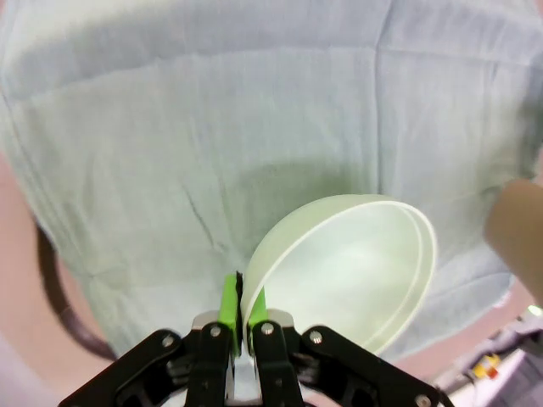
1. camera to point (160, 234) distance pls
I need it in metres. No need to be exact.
roughly 0.17 metres
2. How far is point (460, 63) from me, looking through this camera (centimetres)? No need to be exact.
roughly 16 centimetres
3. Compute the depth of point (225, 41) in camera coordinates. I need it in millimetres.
roughly 128 millimetres
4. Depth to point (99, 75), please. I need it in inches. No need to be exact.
roughly 5 inches
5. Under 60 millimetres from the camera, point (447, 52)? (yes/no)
no
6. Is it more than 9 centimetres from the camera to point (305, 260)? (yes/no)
yes
